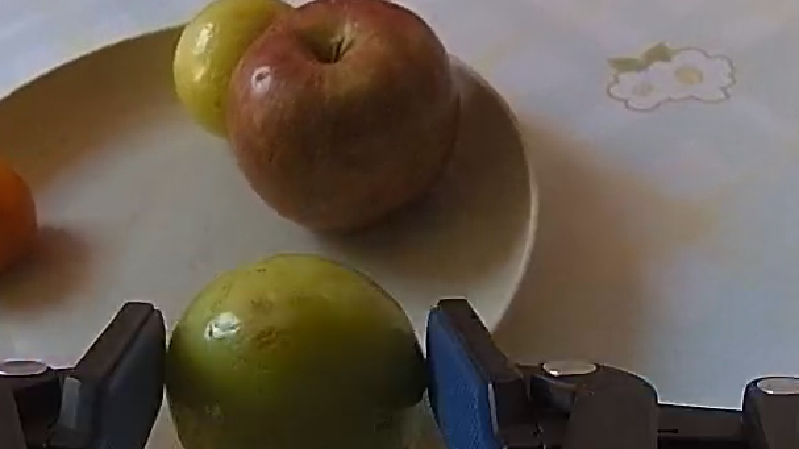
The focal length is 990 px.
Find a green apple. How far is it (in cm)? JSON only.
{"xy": [292, 365], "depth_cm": 12.8}
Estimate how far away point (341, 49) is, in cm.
26.4
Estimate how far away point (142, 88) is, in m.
0.347
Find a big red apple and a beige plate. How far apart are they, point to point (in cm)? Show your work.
Big red apple: pixel (344, 96), depth ≈ 25.1 cm
Beige plate: pixel (146, 204), depth ≈ 31.0 cm
Offset in the image plane ≈ 6.9 cm
Depth offset = 31.0 − 25.1 = 5.9 cm
Distance = √(offset in the image plane² + depth offset²) = √(6.9² + 5.9²) = 9.1 cm
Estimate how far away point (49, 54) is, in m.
0.408
